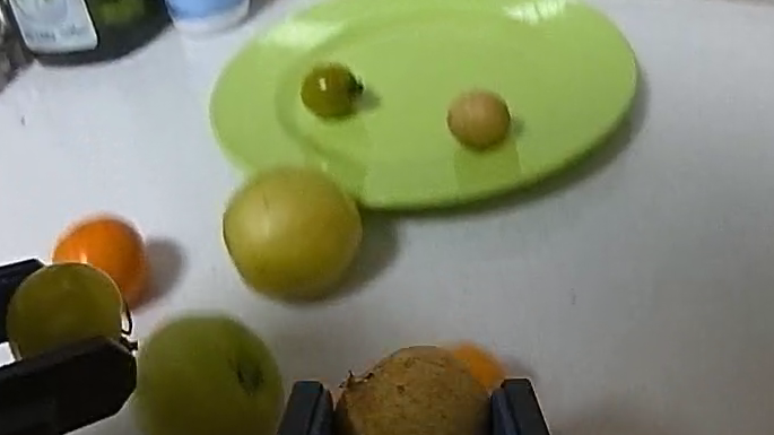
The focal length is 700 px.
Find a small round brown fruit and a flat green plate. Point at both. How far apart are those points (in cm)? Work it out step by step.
Small round brown fruit: at (412, 416), depth ≈ 11.1 cm
Flat green plate: at (548, 46), depth ≈ 37.6 cm
Offset across the image ≈ 14.7 cm
Depth offset = 37.6 − 11.1 = 26.5 cm
Straight-line distance = √(offset across the image² + depth offset²) = √(14.7² + 26.5²) = 30.3 cm
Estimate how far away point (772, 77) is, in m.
0.35
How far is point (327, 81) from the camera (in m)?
0.34
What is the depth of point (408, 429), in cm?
11.1
